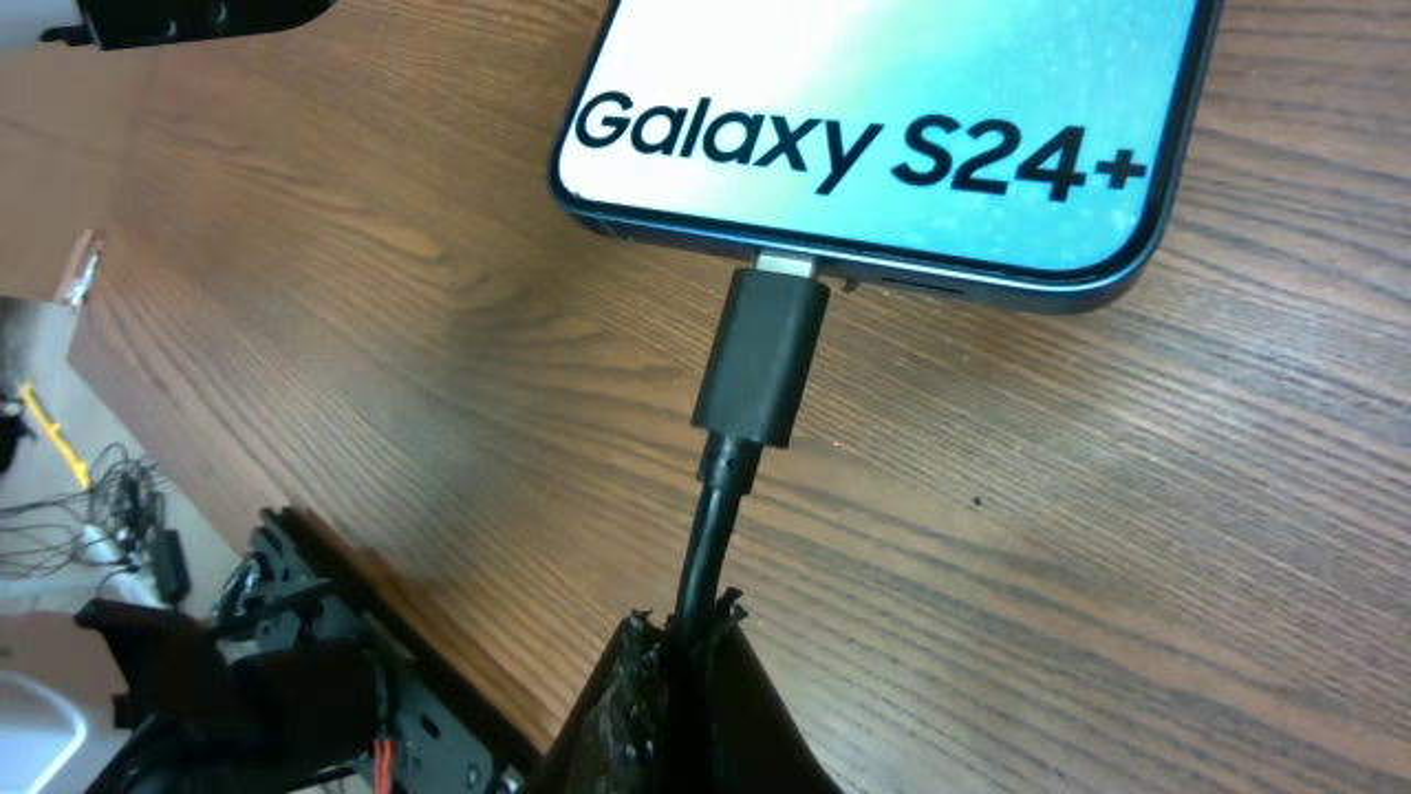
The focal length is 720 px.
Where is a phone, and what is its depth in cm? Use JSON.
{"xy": [929, 142], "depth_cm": 7.9}
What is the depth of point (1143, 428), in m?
0.242
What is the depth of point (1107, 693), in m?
0.239
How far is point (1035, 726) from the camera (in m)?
0.249
